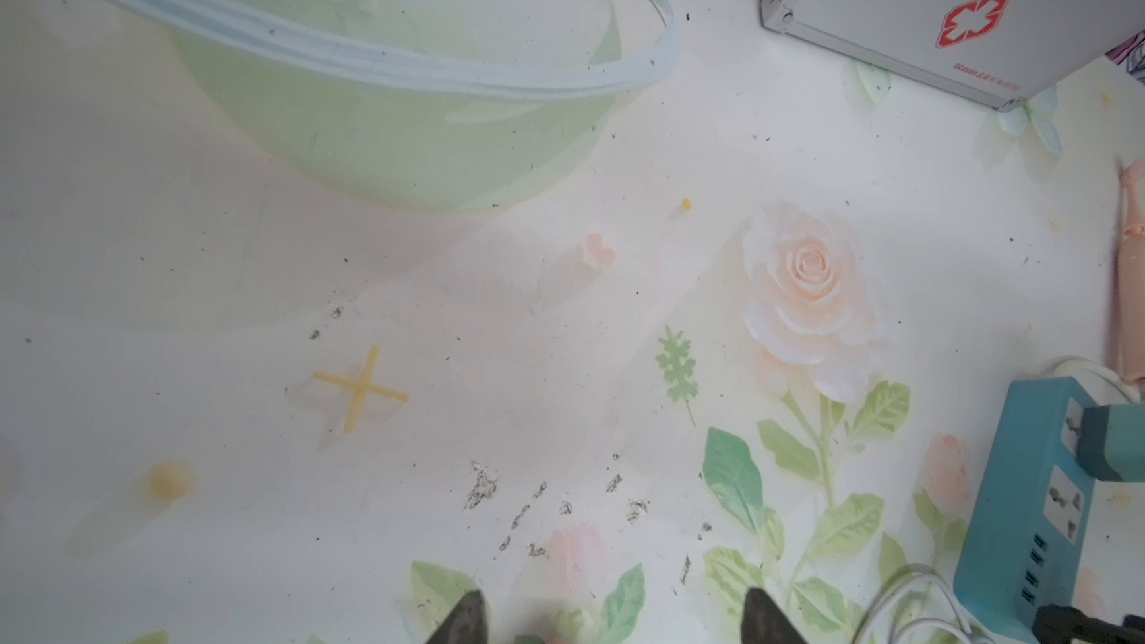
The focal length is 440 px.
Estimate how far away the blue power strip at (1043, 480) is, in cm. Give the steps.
Physical size ≈ 16.5 cm
Opposite edges: (1000, 634), (1073, 378)
Size in pixels = sqrt((1073 - 1000)^2 + (634 - 378)^2) = 266 px
Distance from the camera = focal length * physical size / size in pixels = 440 * 16.5 / 266 = 27.3 cm
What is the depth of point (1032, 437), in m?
0.289
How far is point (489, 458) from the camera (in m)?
0.190
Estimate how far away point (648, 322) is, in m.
0.226
